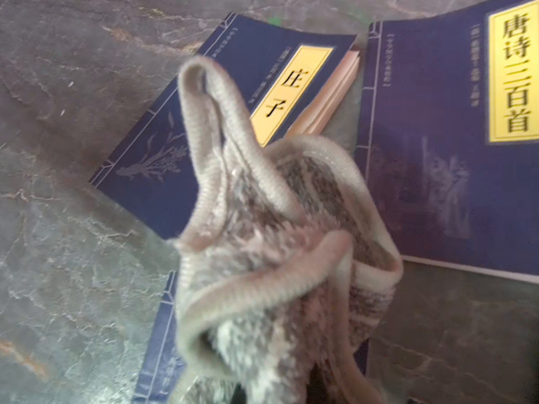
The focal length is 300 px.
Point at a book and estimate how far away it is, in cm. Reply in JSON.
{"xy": [465, 155], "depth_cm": 20.5}
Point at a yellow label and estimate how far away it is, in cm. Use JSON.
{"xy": [519, 116], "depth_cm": 19.7}
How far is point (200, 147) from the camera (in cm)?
9.2
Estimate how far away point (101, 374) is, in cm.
19.3
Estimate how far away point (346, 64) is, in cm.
22.0
